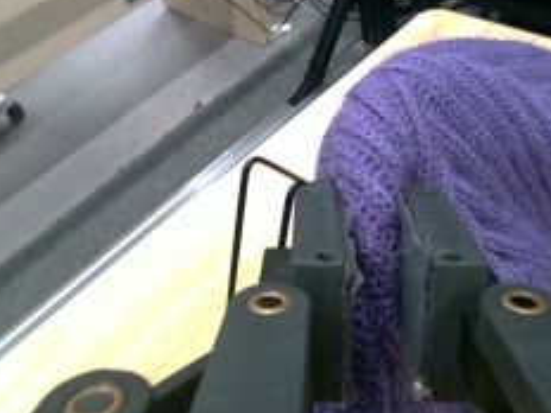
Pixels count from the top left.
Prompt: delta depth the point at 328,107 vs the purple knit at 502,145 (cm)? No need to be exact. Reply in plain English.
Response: 37 centimeters.

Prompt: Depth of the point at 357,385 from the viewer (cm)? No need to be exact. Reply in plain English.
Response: I'd say 9 centimeters.

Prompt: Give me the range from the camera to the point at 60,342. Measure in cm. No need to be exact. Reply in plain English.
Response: Its depth is about 40 centimeters.

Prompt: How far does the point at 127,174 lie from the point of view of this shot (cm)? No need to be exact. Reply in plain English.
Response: Around 141 centimeters.

